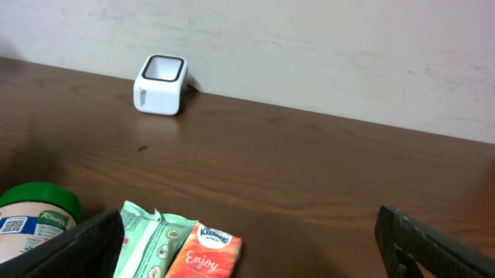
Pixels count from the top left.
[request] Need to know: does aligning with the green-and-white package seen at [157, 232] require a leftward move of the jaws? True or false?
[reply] True
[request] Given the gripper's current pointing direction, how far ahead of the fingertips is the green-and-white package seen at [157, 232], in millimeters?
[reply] Approx. 104 mm
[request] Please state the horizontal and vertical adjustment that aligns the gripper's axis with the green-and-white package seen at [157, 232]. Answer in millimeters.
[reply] 83 mm to the left and 107 mm down
